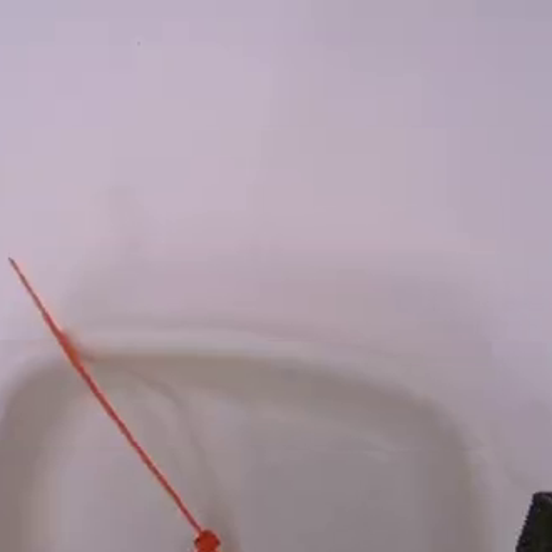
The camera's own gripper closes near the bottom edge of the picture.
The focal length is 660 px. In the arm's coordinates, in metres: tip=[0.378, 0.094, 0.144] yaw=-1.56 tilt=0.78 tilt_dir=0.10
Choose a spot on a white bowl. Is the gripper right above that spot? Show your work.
White bowl: pixel (375, 470)
Where the gripper would land: (255, 521)
Offset right in the picture ≈ 0.048 m
Offset up in the picture ≈ 0.018 m
Picture right, in the arm's axes = (cos(yaw), sin(yaw)) = (cos(-1.56), sin(-1.56)) = (0.011, -1.000)
Picture up, in the arm's axes = (-sin(yaw), cos(yaw)) = (1.000, 0.011)
Move = offset right × picture right + offset up × picture up = 0.048 × (0.011, -1.000) + 0.018 × (1.000, 0.011) = (0.019, -0.048) m
Target = tip + move = (0.378, 0.094) + (0.019, -0.048) = (0.397, 0.046) m
Length of the move = √(0.019² + (-0.048)²) = 0.052 m
Lined up (within 0.02 m)? 0.052 ≥ 0.02, so no
